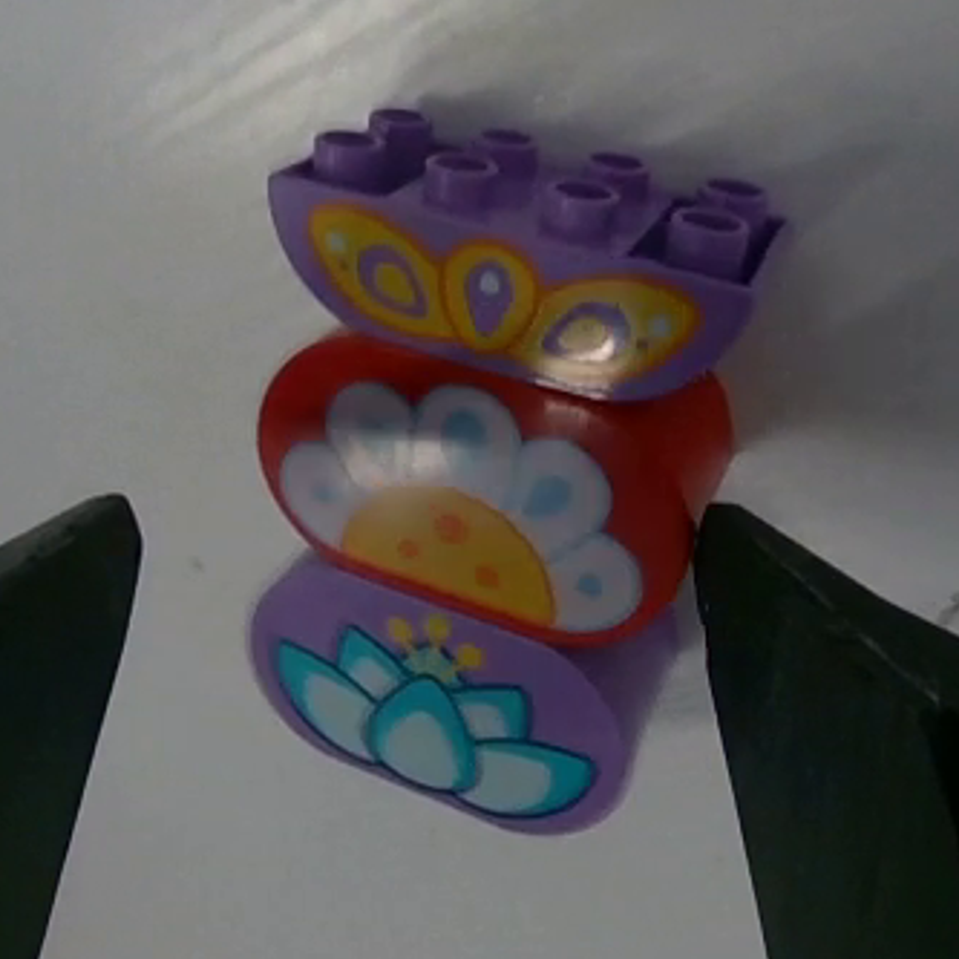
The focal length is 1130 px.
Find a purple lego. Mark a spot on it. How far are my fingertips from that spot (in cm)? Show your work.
Where the fingertips would meet: at (411, 529), depth ~ 14.9 cm
Purple lego: at (574, 277), depth ~ 13.1 cm
Forward = object depth - fingertip depth = 13.1 - 14.9 = -1.8 cm
Right of the fingertips ~ 1.9 cm
Down from the fingertips ~ -3.1 cm
Distance = sqrt(forward**2 + right**2 + down**2) = sqrt((-1.8)**2 + 1.9**2 + (-3.1)**2) = 4.1 cm
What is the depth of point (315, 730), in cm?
18.0
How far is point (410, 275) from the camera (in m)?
0.140
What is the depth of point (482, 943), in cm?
23.3
